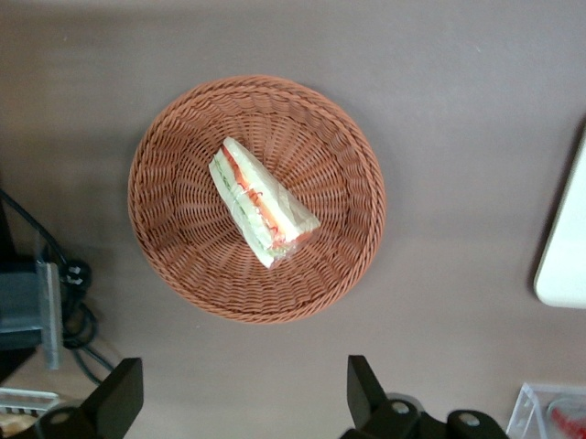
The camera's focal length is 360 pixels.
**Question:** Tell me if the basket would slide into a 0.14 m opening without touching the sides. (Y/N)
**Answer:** N

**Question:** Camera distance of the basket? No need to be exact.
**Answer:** Approx. 0.41 m

